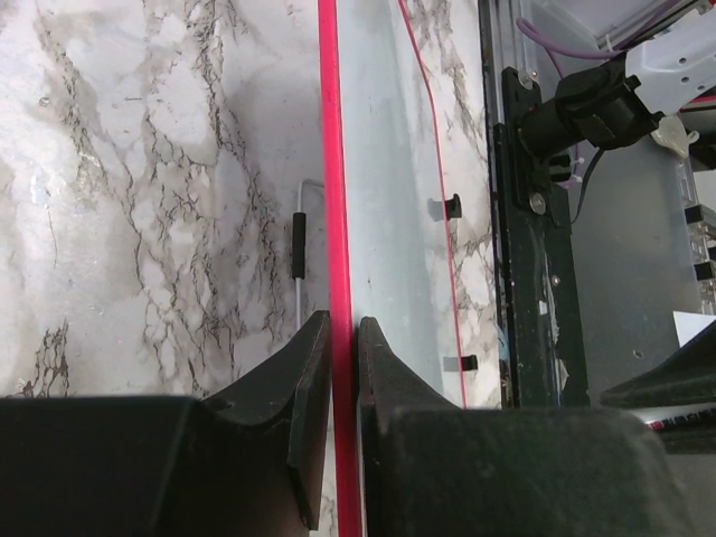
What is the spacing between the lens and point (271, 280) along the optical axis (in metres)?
0.33

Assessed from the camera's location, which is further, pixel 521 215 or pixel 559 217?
pixel 559 217

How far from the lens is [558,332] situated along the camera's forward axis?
0.51m

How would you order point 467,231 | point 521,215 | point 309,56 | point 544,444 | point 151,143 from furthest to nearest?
point 521,215 > point 467,231 > point 309,56 > point 151,143 > point 544,444

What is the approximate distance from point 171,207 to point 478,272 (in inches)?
12.01

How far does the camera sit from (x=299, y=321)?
0.33 meters

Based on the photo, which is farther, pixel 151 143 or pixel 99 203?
pixel 151 143

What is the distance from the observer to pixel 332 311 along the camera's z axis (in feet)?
0.45

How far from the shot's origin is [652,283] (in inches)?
26.49

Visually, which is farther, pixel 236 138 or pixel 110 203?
pixel 236 138

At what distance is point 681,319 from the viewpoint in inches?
27.60

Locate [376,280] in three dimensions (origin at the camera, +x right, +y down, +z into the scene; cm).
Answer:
(0.6, 0.3, 17.3)

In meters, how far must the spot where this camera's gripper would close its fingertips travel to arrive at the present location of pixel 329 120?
0.07

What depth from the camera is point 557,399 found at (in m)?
0.48

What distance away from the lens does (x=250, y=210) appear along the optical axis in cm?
33.2

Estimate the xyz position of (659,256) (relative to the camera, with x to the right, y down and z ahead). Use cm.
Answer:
(48.6, -2.8, 70.6)

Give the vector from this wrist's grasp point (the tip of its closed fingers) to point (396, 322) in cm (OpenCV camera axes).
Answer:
(2.2, 0.3, 4.8)

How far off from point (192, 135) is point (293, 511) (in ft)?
1.00

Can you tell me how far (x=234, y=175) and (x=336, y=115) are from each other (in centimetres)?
20.0

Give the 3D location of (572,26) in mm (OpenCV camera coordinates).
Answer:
(348, -408, 713)

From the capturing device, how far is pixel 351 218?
0.501 ft

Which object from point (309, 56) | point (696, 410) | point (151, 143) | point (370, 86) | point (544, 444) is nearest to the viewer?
point (544, 444)

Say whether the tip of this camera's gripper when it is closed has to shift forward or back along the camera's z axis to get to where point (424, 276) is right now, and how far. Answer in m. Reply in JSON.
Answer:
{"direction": "forward", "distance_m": 0.131}

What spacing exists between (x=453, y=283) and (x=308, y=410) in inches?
14.14

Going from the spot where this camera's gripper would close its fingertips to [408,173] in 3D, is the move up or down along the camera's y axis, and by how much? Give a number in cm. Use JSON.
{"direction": "up", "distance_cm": 8.0}

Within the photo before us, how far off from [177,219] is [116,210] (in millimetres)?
37

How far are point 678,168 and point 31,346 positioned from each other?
102.4 centimetres
